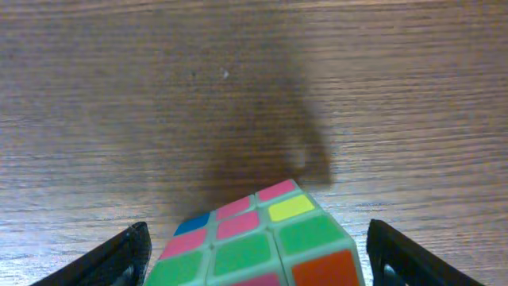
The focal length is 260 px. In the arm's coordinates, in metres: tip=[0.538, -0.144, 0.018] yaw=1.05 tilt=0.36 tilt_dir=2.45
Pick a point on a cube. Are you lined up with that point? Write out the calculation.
Cube: at (268, 241)
Where the gripper would land: (251, 236)
Offset right in the picture ≈ 0.004 m
Offset up in the picture ≈ 0.007 m
Picture right, in the arm's axes = (cos(yaw), sin(yaw)) = (cos(1.05), sin(1.05)) = (0.498, 0.867)
Picture up, in the arm's axes = (-sin(yaw), cos(yaw)) = (-0.867, 0.498)
Move = offset right × picture right + offset up × picture up = 0.004 × (0.498, 0.867) + 0.007 × (-0.867, 0.498) = (-0.004, 0.007) m
New position = tip + move = (0.538, -0.144) + (-0.004, 0.007) = (0.534, -0.137) m
Distance to move = √((-0.004)² + 0.007²) = 0.008 m
Lined up (within 0.02 m)? 0.008 < 0.02, so yes
